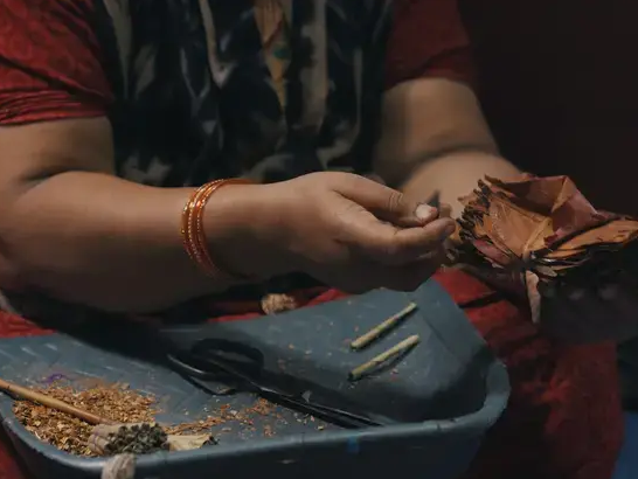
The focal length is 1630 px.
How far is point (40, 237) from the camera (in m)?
1.24
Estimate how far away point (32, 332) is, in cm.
129.5
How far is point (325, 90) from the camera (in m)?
1.39
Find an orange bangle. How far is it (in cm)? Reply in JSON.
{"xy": [196, 226], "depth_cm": 120.1}
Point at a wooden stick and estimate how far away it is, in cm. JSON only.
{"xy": [44, 400], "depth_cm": 117.4}
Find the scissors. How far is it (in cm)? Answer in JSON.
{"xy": [245, 377], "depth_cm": 122.5}
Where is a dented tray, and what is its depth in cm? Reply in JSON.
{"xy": [272, 441], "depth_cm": 108.3}
